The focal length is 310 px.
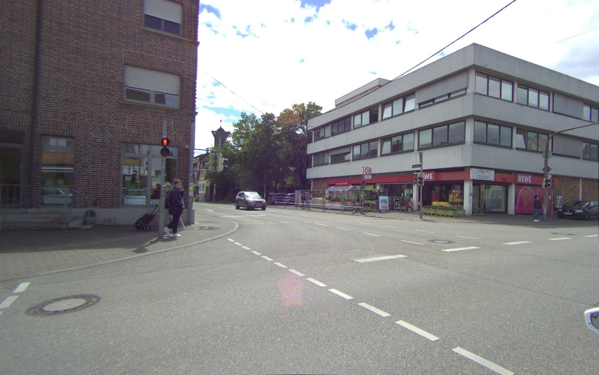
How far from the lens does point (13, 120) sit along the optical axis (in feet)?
34.0

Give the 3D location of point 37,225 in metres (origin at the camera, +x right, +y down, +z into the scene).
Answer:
(-8.41, 1.09, 9.79)

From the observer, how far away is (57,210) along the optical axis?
11.0 m

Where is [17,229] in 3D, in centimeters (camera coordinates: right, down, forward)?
(-856, 116, 924)

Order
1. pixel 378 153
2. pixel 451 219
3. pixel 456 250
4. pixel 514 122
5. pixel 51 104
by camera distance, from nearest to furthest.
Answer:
pixel 456 250 < pixel 51 104 < pixel 451 219 < pixel 514 122 < pixel 378 153

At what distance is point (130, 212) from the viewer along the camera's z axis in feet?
39.6

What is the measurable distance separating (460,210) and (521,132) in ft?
39.7

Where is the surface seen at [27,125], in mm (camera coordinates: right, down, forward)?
(-9425, -2105, 10550)

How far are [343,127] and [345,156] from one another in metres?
5.39

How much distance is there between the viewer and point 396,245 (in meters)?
8.62

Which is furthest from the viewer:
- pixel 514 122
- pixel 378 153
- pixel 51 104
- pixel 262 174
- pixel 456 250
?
pixel 262 174

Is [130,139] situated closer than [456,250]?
No

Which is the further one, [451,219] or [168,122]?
[451,219]

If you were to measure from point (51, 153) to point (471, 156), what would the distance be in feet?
83.4

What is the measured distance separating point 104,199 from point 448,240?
12.4 metres

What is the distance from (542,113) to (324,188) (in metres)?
22.1

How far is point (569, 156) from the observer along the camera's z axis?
28481 millimetres

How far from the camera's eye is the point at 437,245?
341 inches

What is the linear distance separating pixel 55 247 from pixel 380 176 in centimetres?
2847

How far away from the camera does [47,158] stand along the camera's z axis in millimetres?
13689

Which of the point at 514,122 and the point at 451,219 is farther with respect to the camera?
the point at 514,122

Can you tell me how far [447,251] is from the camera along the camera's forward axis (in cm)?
767

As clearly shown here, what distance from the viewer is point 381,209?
26.9 meters
